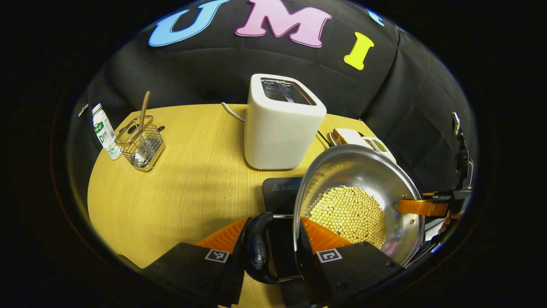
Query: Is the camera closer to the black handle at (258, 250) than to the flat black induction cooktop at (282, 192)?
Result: Yes.
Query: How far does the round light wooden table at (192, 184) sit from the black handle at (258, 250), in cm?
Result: 22.3 centimetres.
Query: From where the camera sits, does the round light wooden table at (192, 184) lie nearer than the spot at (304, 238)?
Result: No.
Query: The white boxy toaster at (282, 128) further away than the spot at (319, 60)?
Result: No.
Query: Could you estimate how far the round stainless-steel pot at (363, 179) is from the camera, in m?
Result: 0.217 metres.
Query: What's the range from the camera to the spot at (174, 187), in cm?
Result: 21.9 centimetres.
